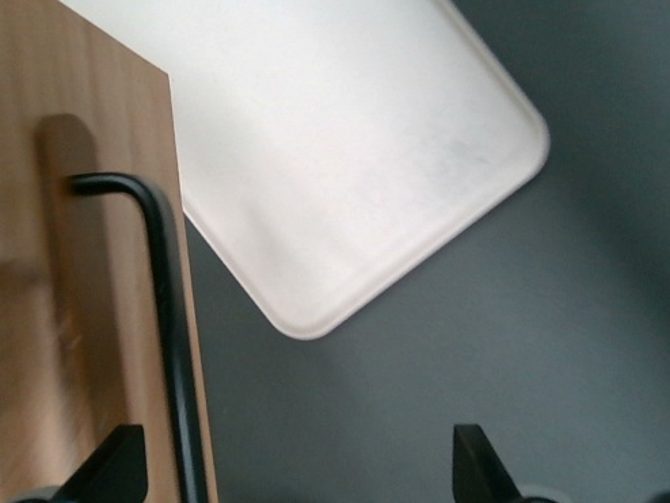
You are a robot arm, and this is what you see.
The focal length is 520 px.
What's the depth to point (530, 500)? A rough figure will do. Answer: 10 centimetres
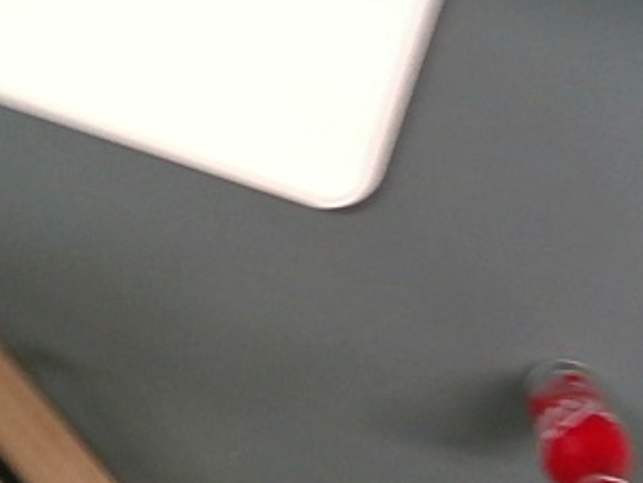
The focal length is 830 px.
What's the depth to point (411, 411)? A rough figure will do. Answer: 60 centimetres
